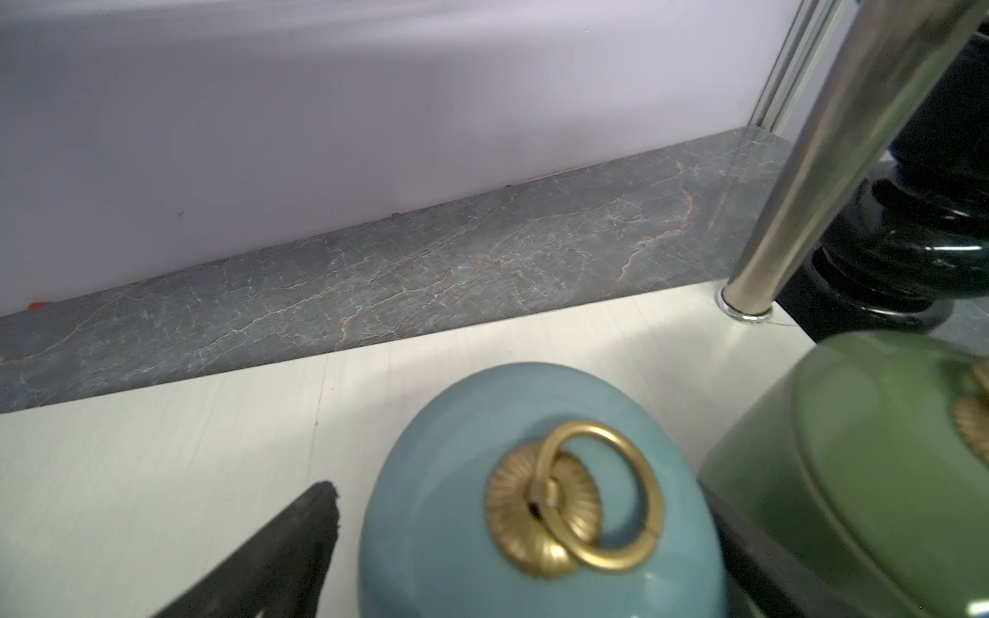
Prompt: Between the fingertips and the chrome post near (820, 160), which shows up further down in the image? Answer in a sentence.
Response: The fingertips are further down in the image.

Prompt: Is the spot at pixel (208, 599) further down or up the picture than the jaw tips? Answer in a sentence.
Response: In the picture, the spot at pixel (208, 599) appears further down.

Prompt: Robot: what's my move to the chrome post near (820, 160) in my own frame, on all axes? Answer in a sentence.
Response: Expressed in the hand's own frame, the displacement to the chrome post near (820, 160) is 13.7 centimetres right, 7.3 centimetres up and 9.6 centimetres forward.

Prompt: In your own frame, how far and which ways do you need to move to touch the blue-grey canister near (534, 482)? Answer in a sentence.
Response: The end effector reaches the blue-grey canister near (534, 482) with its fingertips after moving 0.6 centimetres right, 3.2 centimetres up and 1.9 centimetres back.

